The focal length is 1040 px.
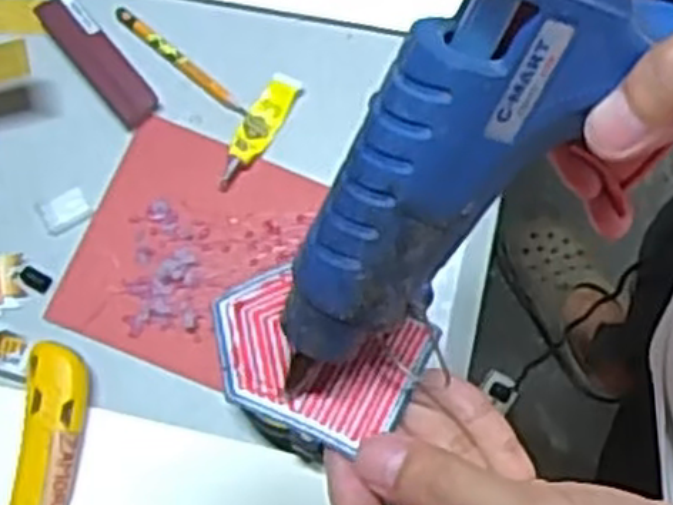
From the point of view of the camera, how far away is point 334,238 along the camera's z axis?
0.285 metres

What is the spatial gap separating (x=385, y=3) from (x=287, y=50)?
24.6 centimetres

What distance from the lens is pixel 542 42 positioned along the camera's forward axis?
0.257 metres

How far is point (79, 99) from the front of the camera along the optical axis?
657mm

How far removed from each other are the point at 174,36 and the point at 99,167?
0.312ft

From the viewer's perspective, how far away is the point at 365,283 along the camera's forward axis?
28.6 centimetres

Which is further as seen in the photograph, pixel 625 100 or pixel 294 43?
pixel 294 43

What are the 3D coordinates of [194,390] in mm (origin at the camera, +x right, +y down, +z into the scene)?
(-83, 81, 614)

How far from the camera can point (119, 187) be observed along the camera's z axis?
645 mm

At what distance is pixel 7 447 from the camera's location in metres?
0.607

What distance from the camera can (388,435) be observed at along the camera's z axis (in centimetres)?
31.8

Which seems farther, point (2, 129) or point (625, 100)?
point (2, 129)

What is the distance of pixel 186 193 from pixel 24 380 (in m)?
0.143

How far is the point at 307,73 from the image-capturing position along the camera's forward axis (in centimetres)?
65.3

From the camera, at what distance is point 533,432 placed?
4.231 feet

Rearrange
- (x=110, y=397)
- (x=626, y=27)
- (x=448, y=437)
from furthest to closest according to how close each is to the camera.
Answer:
1. (x=110, y=397)
2. (x=448, y=437)
3. (x=626, y=27)

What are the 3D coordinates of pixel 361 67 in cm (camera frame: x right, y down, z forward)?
(1.6, -11.4, 65.3)

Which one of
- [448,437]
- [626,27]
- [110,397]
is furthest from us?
[110,397]

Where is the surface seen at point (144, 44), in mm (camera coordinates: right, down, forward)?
(-117, -127, 659)

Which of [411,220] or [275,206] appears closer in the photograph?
[411,220]

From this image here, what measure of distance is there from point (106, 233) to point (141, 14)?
14.0 centimetres

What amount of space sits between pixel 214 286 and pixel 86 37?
175mm

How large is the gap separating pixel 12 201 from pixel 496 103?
0.449 m
